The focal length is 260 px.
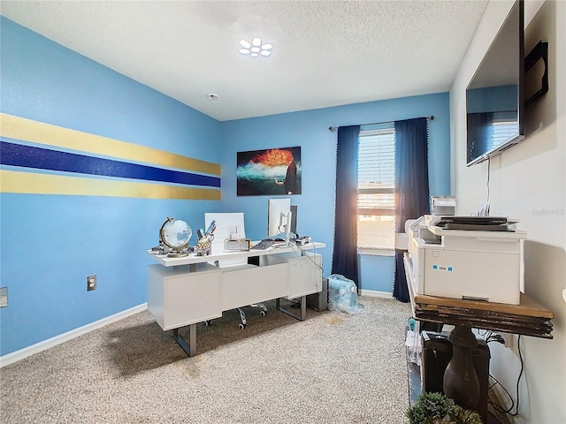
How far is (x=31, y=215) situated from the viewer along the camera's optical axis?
6.95ft

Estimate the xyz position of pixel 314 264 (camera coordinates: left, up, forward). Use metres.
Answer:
(-0.35, -0.58, 2.87)

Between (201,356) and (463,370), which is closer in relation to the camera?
(463,370)

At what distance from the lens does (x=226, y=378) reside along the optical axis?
1.79m

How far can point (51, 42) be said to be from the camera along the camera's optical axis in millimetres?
2238

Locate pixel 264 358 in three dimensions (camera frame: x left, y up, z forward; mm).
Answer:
(144, -1159, 2045)

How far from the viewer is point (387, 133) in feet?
11.6

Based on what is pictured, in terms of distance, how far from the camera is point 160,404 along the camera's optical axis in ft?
5.09

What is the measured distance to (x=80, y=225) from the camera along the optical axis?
97.0 inches

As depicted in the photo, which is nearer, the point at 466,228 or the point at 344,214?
the point at 466,228

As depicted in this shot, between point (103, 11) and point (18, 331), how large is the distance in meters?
2.54

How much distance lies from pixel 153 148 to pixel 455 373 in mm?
3536

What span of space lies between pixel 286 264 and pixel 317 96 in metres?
2.26

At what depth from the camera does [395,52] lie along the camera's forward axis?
7.94 ft

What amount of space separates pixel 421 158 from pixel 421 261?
8.37 ft

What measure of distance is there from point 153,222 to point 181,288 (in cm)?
154

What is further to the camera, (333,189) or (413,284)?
(333,189)

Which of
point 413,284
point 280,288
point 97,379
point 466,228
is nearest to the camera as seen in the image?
point 466,228

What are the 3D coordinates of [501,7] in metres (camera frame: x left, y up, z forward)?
(-1.35, 1.26, 1.59)

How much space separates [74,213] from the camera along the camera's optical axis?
7.93 feet

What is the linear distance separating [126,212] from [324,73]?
2680 millimetres

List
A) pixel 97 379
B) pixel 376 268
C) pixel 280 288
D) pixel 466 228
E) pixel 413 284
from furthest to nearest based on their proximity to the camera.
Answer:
1. pixel 376 268
2. pixel 280 288
3. pixel 97 379
4. pixel 413 284
5. pixel 466 228

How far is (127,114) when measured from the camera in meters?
2.90
